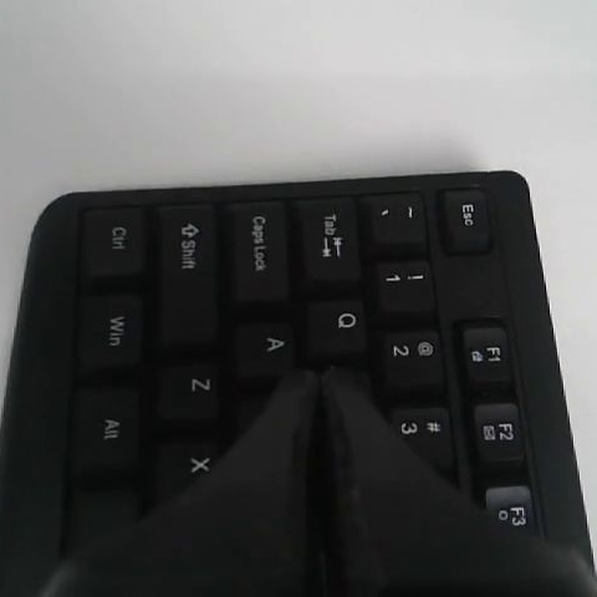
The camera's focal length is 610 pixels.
Input: What move in the gripper's own frame would carry the fingertips to the key at column 188, row 260?
Output: Left: 0.033 meters, up: 0.020 meters, forward: 0.052 meters
Input: What move in the gripper's own frame would carry the fingertips to the keyboard at column 171, row 301?
Output: Left: 0.037 meters, up: 0.012 meters, forward: 0.045 meters
